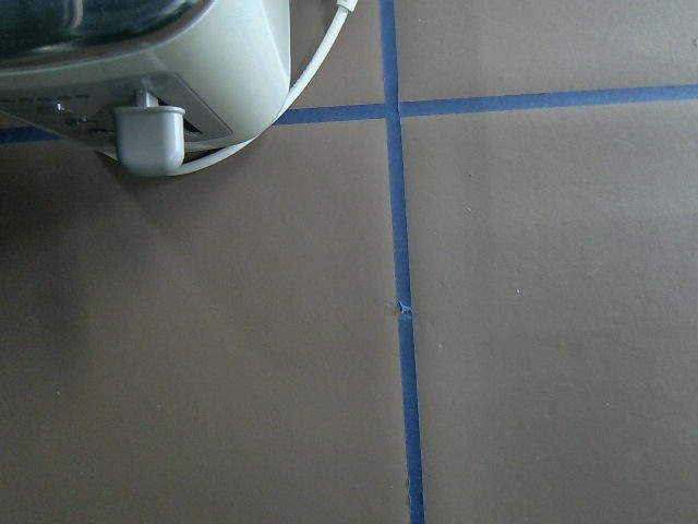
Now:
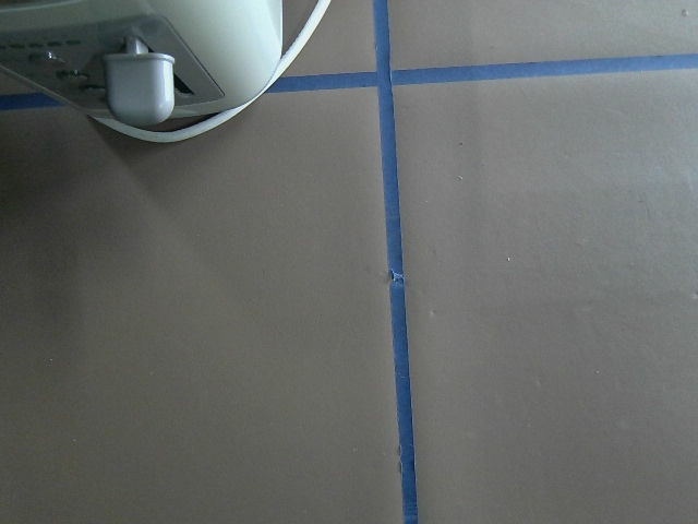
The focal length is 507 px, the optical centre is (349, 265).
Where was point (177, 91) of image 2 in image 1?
[186, 132]
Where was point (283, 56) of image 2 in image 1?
[291, 89]
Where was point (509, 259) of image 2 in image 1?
[518, 291]
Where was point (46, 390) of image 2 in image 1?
[53, 423]
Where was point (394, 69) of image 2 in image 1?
[402, 100]
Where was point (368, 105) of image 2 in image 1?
[376, 137]
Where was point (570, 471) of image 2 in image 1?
[580, 504]
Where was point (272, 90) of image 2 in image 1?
[279, 122]
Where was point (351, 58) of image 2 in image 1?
[359, 89]
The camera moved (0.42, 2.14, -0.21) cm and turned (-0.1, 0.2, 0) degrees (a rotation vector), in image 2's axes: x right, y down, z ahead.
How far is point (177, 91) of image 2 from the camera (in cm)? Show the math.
Match in image 1: (186, 132)
Lens distortion: small
With the camera's turn undone = (186, 132) rotated by (0.1, -0.2, 0) degrees = (184, 131)
Parallax in y = 131 − 91 = 40 px
Pixels from centre = 131 − 265 = -134 px
Depth = (focal length × move down − pixels from centre × move ahead) / parallax = (507 × 2.14 − (-134) × (-0.21)) / 40 = (1084.98 − 28.14) / 40 = 1056.84 / 40 = 26.4 cm
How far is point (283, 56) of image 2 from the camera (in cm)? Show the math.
Match in image 1: (291, 89)
Lens distortion: small
With the camera's turn undone = (291, 89) rotated by (0.1, -0.2, 0) degrees = (289, 88)
Parallax in y = 88 − 56 = 32 px
Pixels from centre = 88 − 265 = -177 px
Depth = (focal length × move down − pixels from centre × move ahead) / parallax = (507 × 2.14 − (-177) × (-0.21)) / 32 = (1084.98 − 37.17) / 32 = 1047.81 / 32 = 32.7 cm
